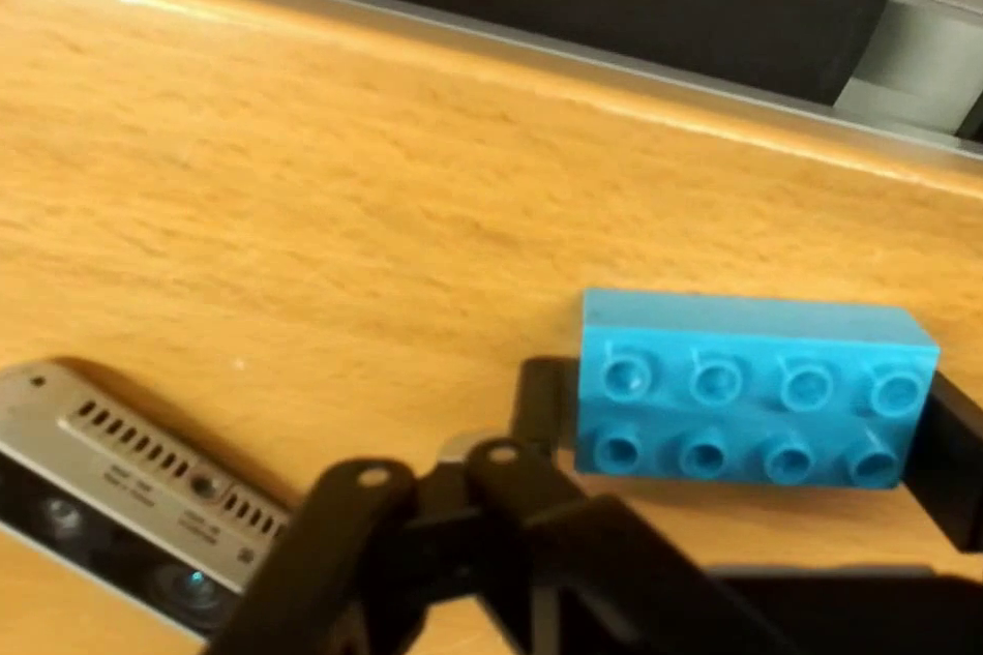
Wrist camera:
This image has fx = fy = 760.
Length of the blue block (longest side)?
approx. 65 millimetres
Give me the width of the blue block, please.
approx. 37 millimetres
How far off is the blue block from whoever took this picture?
approx. 144 millimetres
